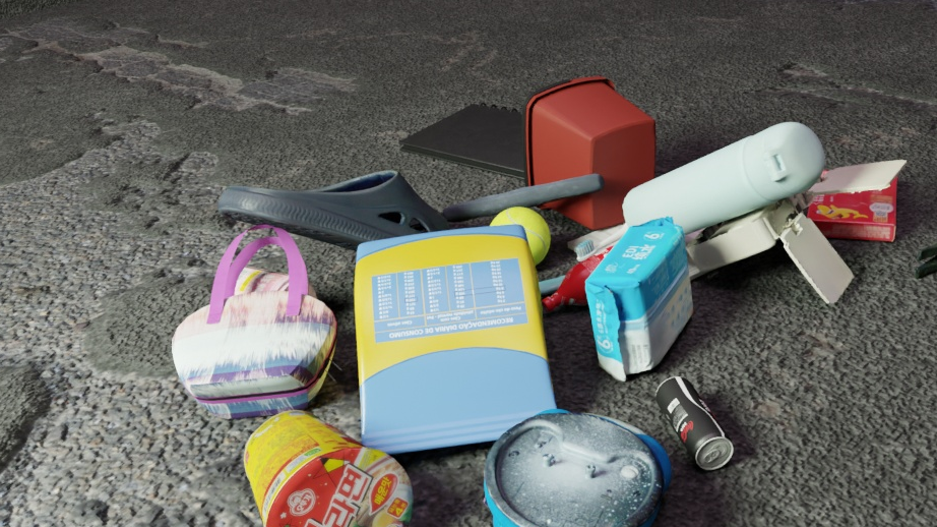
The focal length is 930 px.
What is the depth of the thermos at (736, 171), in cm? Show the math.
Edge pixels: (626, 225), (821, 142)
True size across the view ≈ 20.2 cm
Size in the image = √((821 − 626)² + (225 − 142)²) = 212 px
Distance from the camera = focal length × true size / size in the image = 930 × 20.2 / 212 = 88.6 cm
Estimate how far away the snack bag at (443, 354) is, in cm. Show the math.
Edge pixels: (450, 229), (450, 447)
True size across the view ≈ 18.2 cm
Size in the image = 447 − 229 = 218 px
Distance from the camera = focal length × true size / size in the image = 930 × 18.2 / 218 = 77.6 cm
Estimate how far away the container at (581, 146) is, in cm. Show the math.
Edge pixels: (592, 77), (593, 230)
True size across the view ≈ 17.5 cm
Size in the image = √((593 − 592)² + (230 − 77)²) = 153 px
Distance from the camera = focal length × true size / size in the image = 930 × 17.5 / 153 = 106.4 cm
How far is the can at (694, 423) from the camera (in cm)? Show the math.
Edge pixels: (665, 379), (723, 466)
True size across the view ≈ 8.0 cm
Size in the image = √((723 − 665)² + (466 − 379)²) = 105 px
Distance from the camera = focal length × true size / size in the image = 930 × 8.0 / 105 = 70.9 cm
